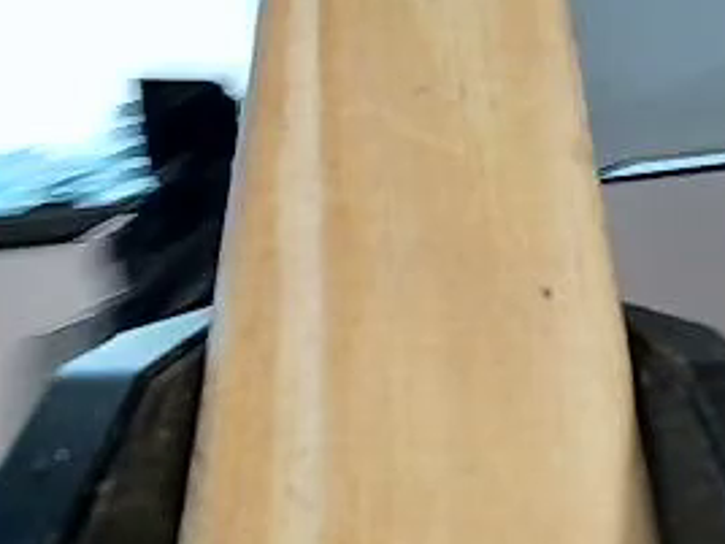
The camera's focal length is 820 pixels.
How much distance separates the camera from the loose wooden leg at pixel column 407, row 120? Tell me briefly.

About 3.4 in.

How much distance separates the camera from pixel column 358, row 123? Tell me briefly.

About 3.4 in.

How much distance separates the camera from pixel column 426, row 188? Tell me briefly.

About 3.2 in.

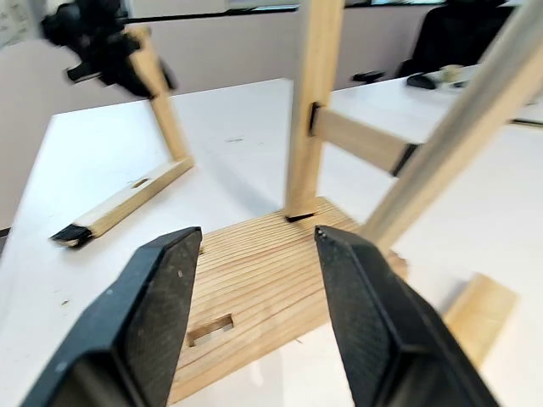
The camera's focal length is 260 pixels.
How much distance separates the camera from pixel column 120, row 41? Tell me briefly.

About 11.1 in.

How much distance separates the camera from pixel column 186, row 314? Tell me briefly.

About 3.3 in.

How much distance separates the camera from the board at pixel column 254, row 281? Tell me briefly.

About 8.6 in.

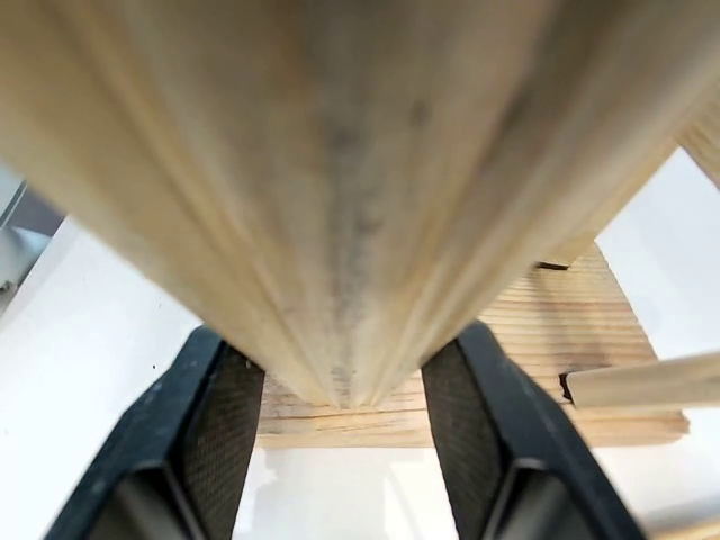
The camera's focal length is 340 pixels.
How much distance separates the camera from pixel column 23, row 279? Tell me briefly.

About 8.2 in.

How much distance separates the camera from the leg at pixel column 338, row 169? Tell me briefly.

About 1.8 in.

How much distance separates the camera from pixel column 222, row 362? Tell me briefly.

About 2.6 in.

